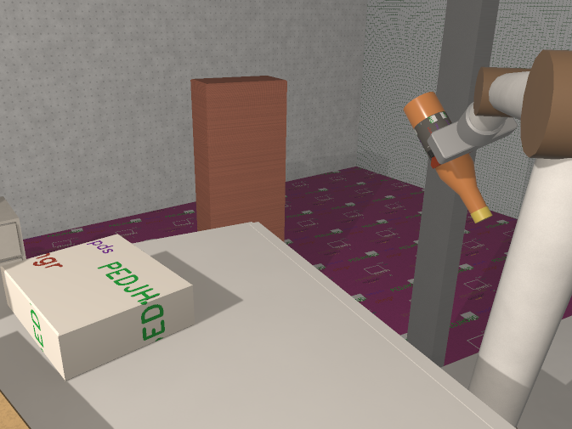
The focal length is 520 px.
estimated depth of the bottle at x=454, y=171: 33 inches
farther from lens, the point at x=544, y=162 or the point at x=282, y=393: the point at x=544, y=162
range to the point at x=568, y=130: 10 inches
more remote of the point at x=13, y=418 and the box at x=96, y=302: the box at x=96, y=302
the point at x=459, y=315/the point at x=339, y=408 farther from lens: the point at x=459, y=315
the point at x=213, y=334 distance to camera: 11 inches
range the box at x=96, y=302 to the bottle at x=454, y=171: 28 inches
